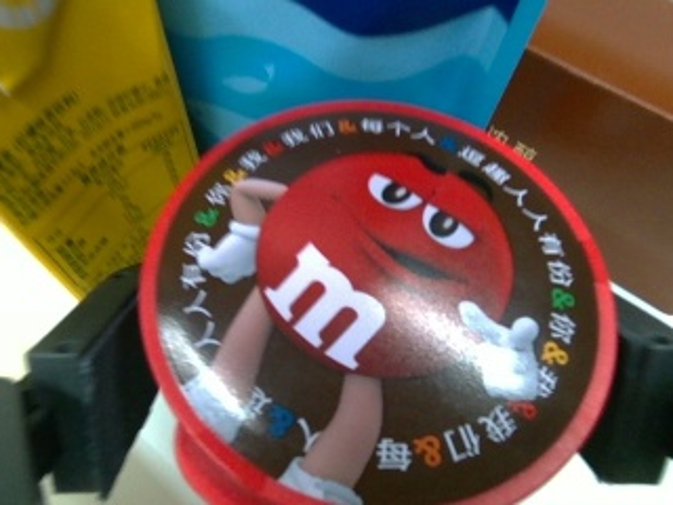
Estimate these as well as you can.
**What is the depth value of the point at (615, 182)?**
0.127m from the camera.

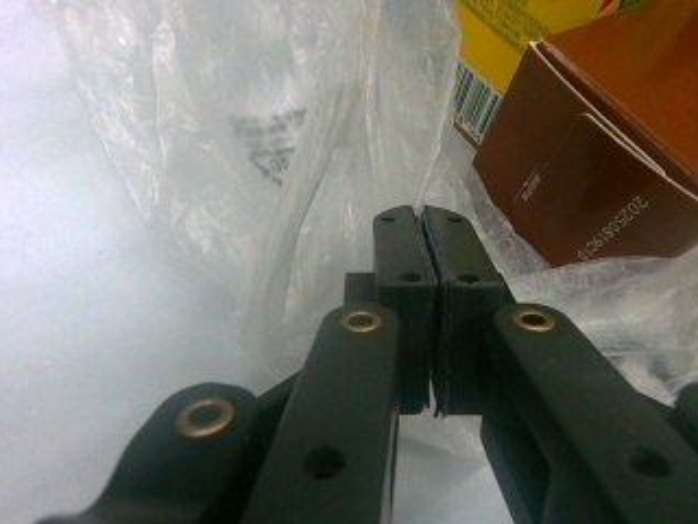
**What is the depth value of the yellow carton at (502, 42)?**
0.121m from the camera.

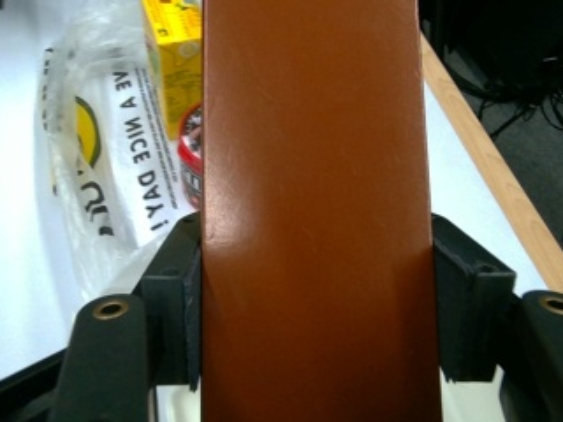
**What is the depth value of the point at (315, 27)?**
0.084m from the camera.

